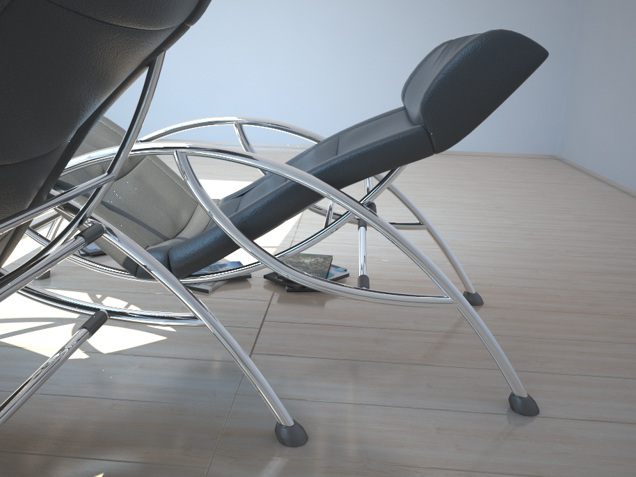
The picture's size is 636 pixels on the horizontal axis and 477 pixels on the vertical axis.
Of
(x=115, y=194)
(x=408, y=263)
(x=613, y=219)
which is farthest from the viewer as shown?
(x=613, y=219)

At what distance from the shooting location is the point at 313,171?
5.10 feet

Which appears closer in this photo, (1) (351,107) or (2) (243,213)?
(2) (243,213)

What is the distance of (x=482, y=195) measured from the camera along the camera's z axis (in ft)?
14.3

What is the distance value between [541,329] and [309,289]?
0.86 meters

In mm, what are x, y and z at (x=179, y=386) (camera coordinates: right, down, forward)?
(-380, 409, 1684)

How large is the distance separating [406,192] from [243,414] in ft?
9.92

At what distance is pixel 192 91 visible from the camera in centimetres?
626

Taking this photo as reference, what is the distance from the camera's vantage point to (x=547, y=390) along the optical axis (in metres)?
1.75

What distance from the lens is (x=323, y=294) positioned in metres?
2.40

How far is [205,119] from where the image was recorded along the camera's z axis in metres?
2.24

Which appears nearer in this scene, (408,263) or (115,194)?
(115,194)

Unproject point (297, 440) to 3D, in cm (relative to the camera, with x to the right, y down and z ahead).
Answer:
(-5, 47, 144)

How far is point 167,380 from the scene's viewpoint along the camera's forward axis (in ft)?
5.63

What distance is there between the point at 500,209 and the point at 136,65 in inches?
128

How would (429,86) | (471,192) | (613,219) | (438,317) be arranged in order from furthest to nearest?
(471,192) > (613,219) > (438,317) > (429,86)

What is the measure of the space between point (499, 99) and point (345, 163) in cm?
39

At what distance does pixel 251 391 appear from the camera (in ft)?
5.51

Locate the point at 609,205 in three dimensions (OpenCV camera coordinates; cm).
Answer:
(195, -22, 418)

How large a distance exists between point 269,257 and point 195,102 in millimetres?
5067

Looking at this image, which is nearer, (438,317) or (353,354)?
(353,354)

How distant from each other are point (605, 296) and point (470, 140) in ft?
12.9

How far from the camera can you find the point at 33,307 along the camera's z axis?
2.17 meters
